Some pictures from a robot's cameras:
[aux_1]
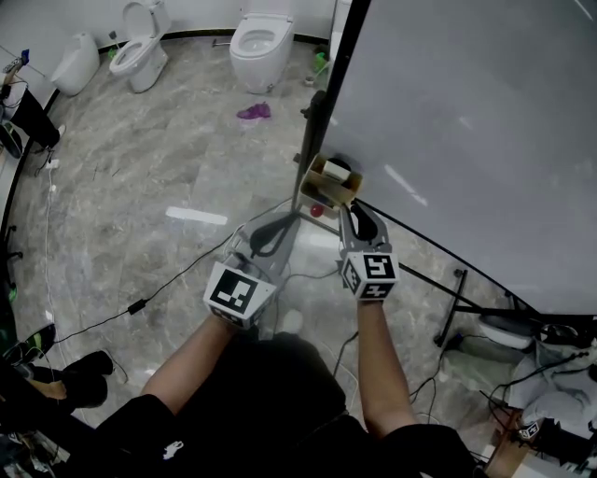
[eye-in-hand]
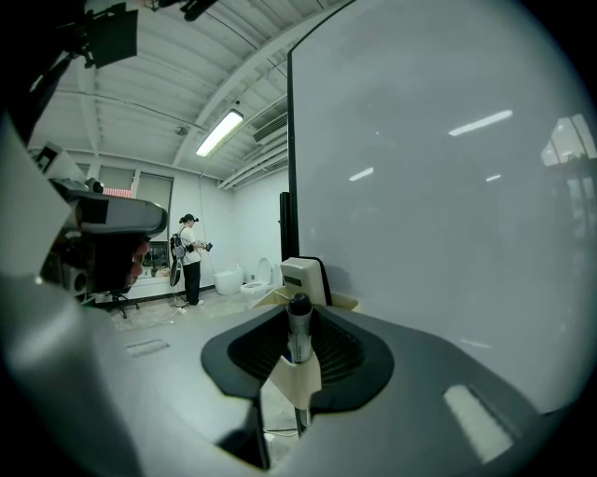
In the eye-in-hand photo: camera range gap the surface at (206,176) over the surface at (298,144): 9 feet
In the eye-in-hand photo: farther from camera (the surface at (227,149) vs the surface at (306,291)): the surface at (227,149)
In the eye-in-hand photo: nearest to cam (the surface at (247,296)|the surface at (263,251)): the surface at (247,296)
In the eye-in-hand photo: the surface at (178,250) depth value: 6 feet
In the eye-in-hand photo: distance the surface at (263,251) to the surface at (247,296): 4 feet
